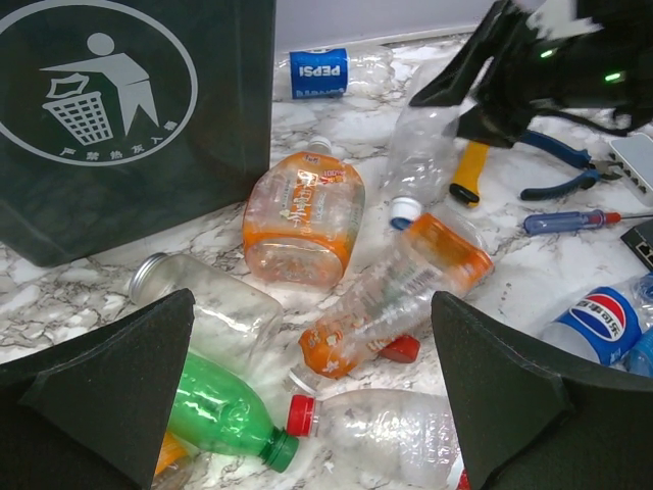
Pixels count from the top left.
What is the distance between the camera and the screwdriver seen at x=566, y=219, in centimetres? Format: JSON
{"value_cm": 47.3}
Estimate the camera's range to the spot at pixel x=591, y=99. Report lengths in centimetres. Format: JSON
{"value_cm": 30.0}
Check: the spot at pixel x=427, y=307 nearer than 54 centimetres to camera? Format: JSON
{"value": true}
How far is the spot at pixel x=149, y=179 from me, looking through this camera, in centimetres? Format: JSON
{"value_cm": 35.5}
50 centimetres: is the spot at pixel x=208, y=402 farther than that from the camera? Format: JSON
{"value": false}
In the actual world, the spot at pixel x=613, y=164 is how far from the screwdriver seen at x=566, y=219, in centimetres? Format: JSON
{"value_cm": 14.2}
